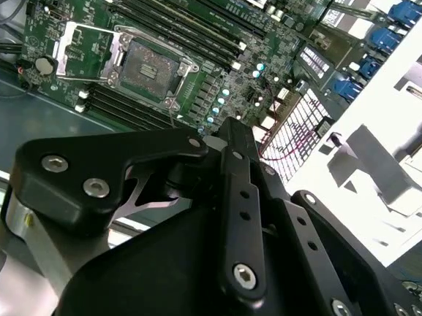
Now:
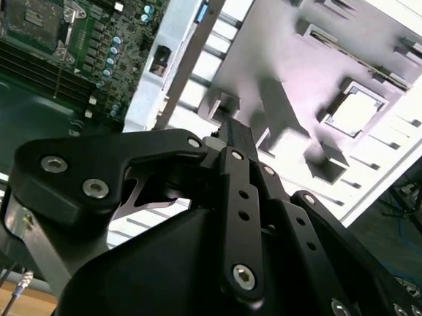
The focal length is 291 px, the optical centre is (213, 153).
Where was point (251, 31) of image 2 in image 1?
hidden
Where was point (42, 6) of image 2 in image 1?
[158, 62]
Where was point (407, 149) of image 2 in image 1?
out of view
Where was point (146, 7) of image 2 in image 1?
[259, 65]
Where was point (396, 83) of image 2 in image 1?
out of view
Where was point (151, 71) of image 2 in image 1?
[319, 151]
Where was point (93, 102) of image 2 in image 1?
hidden
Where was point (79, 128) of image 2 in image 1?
hidden
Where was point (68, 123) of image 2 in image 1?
hidden
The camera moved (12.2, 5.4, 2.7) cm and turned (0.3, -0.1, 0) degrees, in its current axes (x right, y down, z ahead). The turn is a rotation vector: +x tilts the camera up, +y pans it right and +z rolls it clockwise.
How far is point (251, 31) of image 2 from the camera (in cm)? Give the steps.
In image 1: hidden, so can't triangulate
Depth by eye ≈ 32.8 cm
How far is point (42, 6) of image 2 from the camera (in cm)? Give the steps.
In image 1: (158, 62)
Lens distortion: small
Without the rotation = (158, 62) rotated by (-0.3, 0.1, 0) degrees = (159, 64)
Disparity in x = 159 - 42 = 117 px
Pixels from centre = 159 - 213 = -54 px
Depth = (focal length · move right - pixels from centre · move ahead) / disparity = (291 · 12.2 - (-54) · 2.7) / 117 = (3550.2 - (-145.8)) / 117 = 3696 / 117 = 31.6 cm
